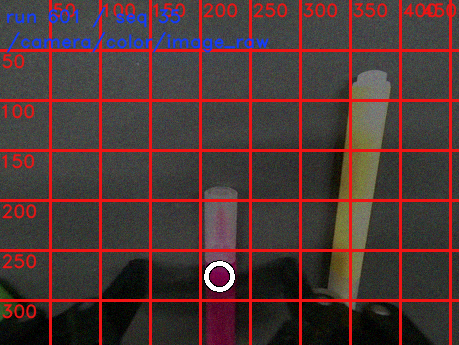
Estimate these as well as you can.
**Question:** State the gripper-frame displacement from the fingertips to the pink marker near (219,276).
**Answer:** 0.5 cm to the right, 1.5 cm up and 2.7 cm back in the hand's frame.

